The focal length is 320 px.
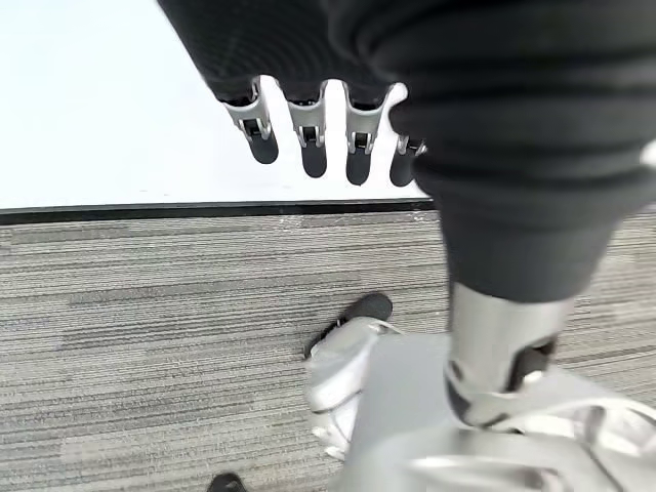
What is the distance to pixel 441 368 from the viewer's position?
0.535 ft

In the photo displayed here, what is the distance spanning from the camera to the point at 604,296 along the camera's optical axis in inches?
28.10

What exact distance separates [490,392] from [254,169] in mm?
577

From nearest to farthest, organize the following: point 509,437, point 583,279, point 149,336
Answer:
point 583,279 → point 509,437 → point 149,336

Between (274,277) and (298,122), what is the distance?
0.462 m

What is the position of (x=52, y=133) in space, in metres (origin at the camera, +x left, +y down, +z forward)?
(0.435, -0.201, 0.497)

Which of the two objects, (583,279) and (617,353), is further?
(617,353)

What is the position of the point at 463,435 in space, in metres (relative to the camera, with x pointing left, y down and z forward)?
(-0.049, 0.065, 0.123)

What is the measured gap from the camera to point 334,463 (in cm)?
53.8

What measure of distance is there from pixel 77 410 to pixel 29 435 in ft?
0.252

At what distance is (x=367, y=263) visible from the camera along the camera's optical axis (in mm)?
634

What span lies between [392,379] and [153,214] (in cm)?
58.0

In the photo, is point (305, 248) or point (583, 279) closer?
point (583, 279)

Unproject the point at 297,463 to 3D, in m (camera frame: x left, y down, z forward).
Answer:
(0.061, 0.328, 0.530)

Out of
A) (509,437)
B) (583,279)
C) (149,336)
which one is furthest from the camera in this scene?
(149,336)

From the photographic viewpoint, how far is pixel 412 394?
16.0cm

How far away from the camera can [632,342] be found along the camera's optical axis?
2.260 ft

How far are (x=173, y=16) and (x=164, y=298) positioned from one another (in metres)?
0.576

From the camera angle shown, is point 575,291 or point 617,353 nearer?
point 575,291

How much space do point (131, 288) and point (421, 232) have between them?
0.560 metres

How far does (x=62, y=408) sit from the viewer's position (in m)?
0.512

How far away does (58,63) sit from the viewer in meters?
0.431

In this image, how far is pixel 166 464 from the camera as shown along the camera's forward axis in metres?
0.509
